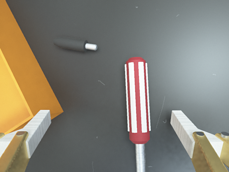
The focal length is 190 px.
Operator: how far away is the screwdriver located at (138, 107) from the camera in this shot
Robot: approximately 15.3 cm
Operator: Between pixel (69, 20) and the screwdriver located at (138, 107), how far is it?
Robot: approximately 11.2 cm
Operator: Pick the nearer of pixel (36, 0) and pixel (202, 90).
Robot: pixel (202, 90)
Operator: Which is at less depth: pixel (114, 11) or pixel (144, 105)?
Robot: pixel (144, 105)
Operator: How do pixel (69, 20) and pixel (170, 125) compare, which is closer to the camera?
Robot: pixel (170, 125)
